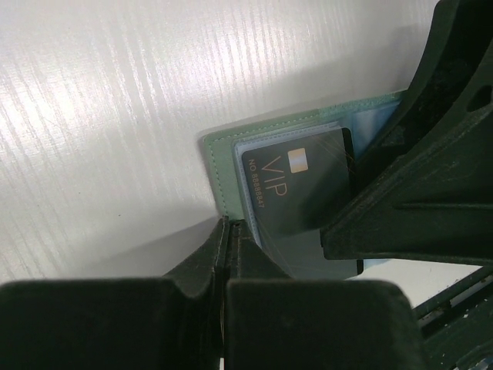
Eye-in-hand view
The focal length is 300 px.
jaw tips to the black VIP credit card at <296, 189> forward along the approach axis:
0.016m.
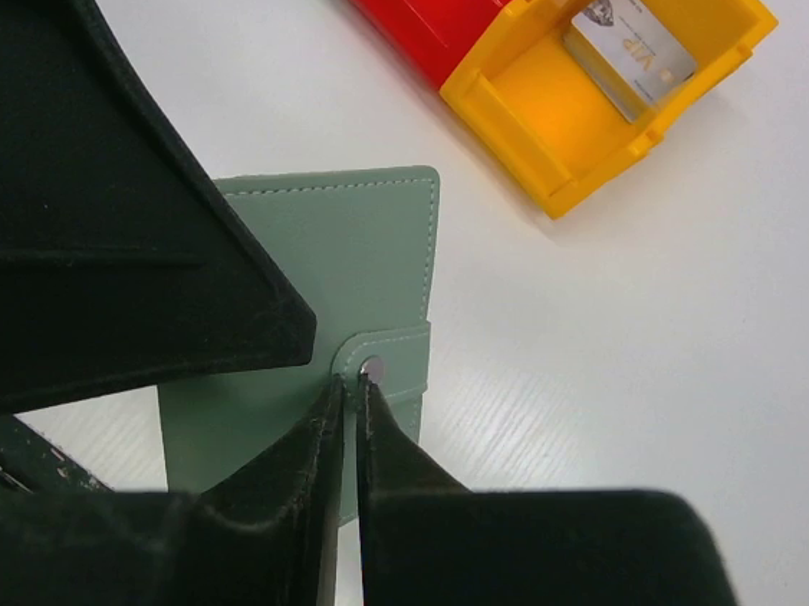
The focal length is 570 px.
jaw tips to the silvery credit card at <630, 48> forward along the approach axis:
0.329m.
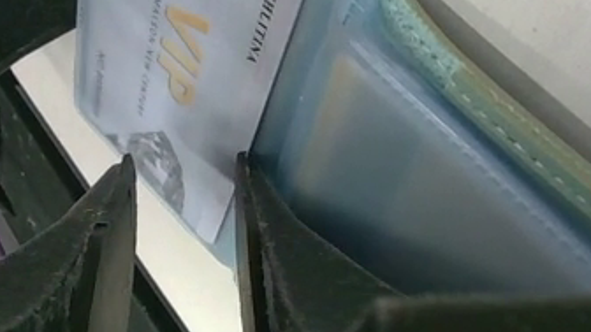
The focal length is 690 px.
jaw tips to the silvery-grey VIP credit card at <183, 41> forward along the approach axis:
0.016m.
